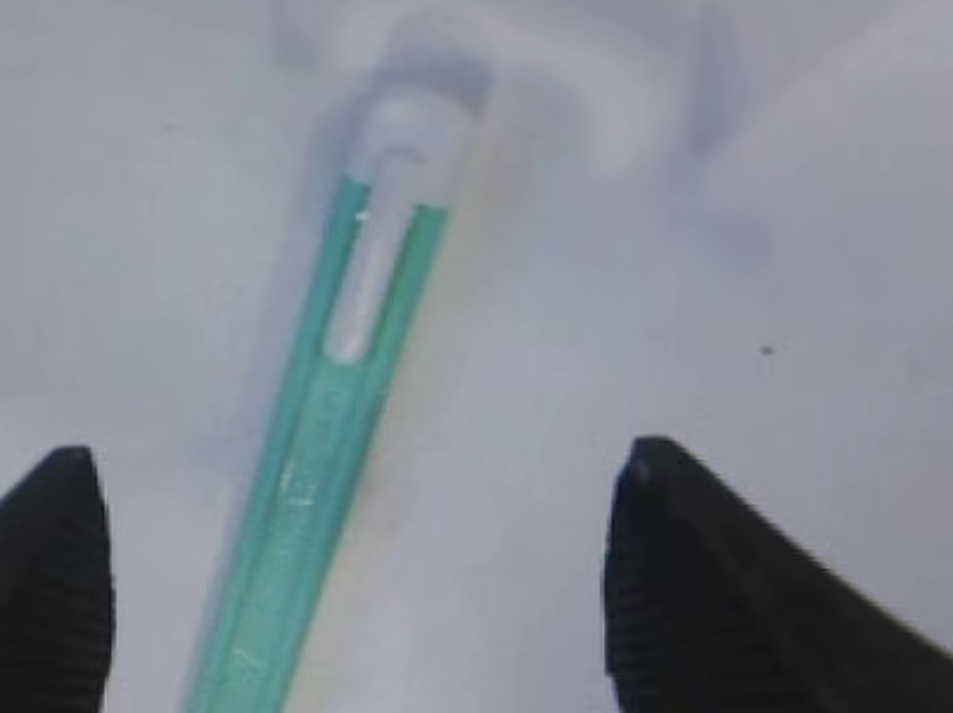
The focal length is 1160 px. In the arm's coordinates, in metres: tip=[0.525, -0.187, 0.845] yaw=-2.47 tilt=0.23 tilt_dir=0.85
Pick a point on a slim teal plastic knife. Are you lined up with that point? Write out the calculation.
Slim teal plastic knife: pixel (385, 230)
Where the gripper would land: (407, 303)
Error right in the image: about -0.003 m
Error up in the image: about 0.011 m
Image right, in the arm's axes = (cos(yaw), sin(yaw)) = (cos(-2.47), sin(-2.47)) = (-0.783, -0.622)
Image up, in the arm's axes = (-sin(yaw), cos(yaw)) = (0.622, -0.783)
Move = error right * image right + error up * image up = -0.003 * (-0.783, -0.622) + 0.011 * (0.622, -0.783) = (0.009, -0.007) m
Target = tip + move = (0.525, -0.187) + (0.009, -0.007) = (0.534, -0.194) m
Length of the move = sqrt(0.009^2 + (-0.007)^2) = 0.011 m
Lined up (within 0.02 m)? 0.011 < 0.02, so yes
